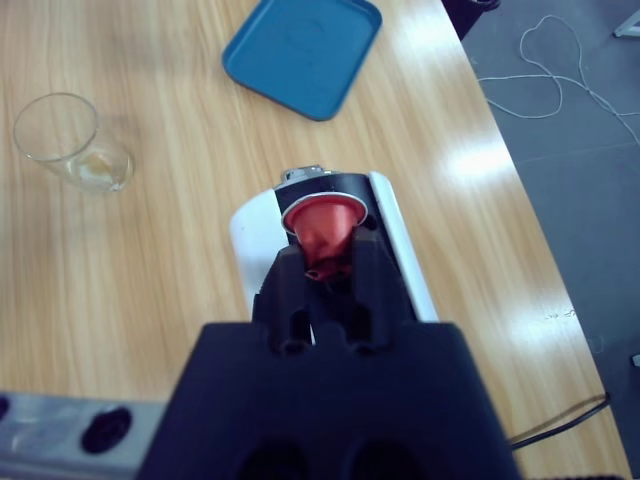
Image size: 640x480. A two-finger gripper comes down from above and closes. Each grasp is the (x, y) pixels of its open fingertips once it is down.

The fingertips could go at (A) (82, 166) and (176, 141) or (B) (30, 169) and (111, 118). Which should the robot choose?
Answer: B

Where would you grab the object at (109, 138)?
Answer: [[32, 172], [110, 115]]

